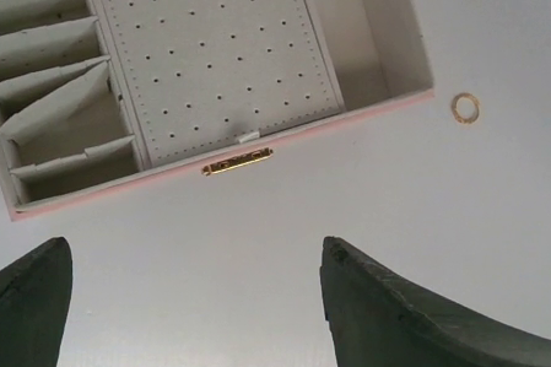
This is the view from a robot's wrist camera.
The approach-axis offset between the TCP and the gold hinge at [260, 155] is 4.1 inches.
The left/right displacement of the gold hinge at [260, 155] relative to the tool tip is 1.3 inches to the right.
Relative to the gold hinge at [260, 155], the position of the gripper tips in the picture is lower.
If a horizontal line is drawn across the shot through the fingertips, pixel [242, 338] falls below it.
